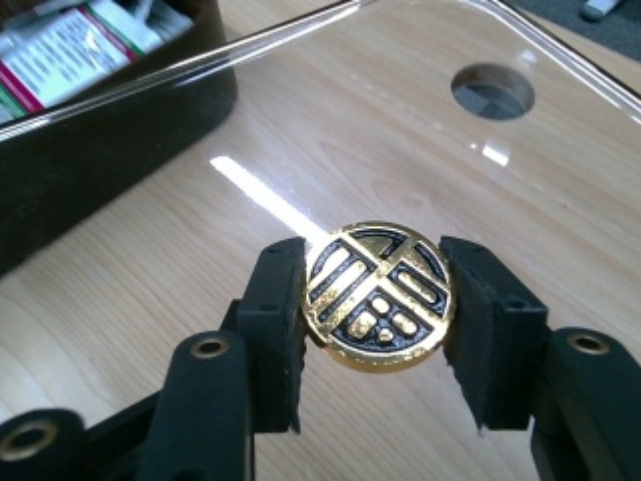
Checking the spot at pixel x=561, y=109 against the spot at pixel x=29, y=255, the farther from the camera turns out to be the spot at pixel x=561, y=109.
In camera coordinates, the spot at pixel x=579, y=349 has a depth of 0.064 metres.
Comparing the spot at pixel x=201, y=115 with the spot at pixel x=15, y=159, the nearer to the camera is the spot at pixel x=15, y=159.
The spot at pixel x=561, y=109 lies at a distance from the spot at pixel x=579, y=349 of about 0.236 metres.
